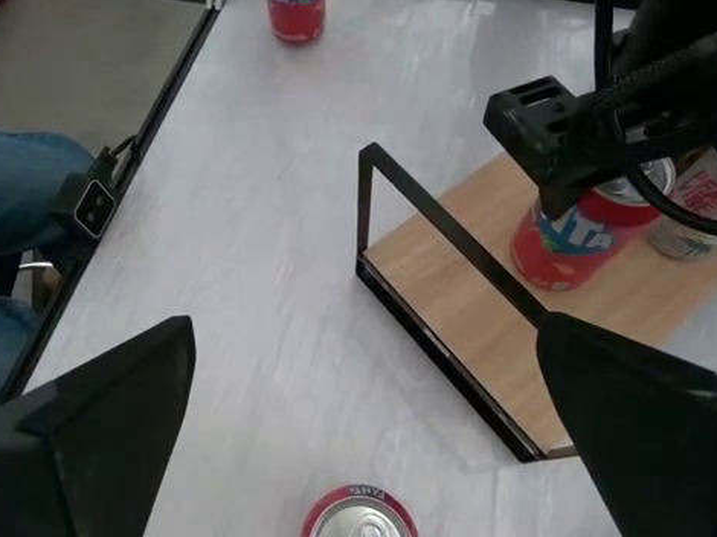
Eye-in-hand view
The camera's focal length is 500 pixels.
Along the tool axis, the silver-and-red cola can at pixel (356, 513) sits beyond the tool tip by 4 inches.
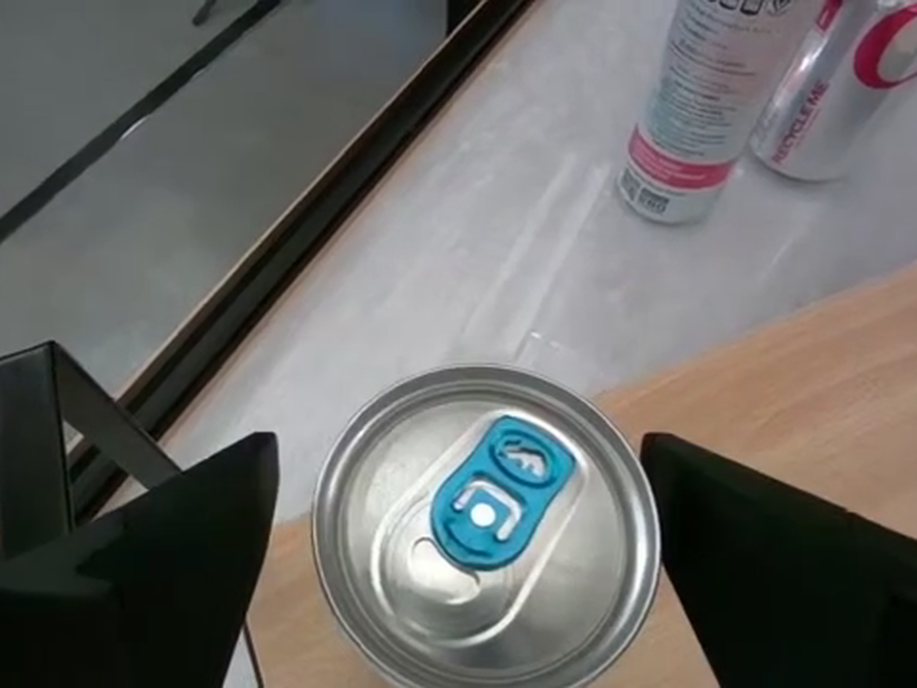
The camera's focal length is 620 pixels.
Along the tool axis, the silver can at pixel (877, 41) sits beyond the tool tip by 9 inches.
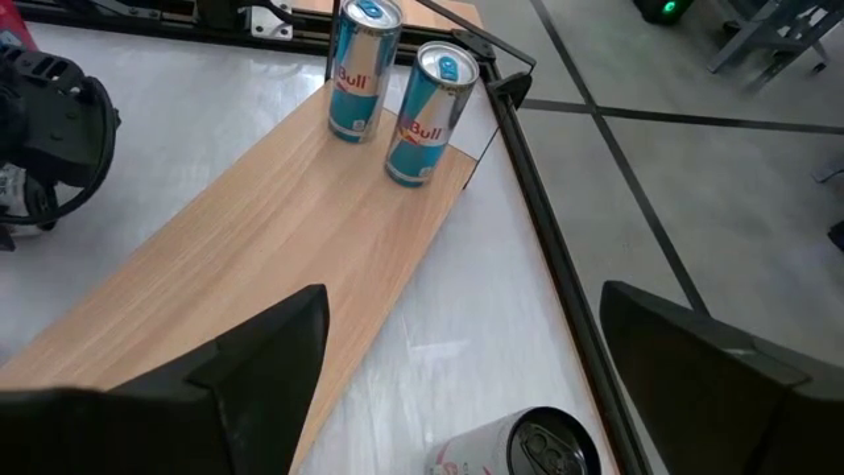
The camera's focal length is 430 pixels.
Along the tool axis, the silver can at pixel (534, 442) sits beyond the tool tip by 3 inches.
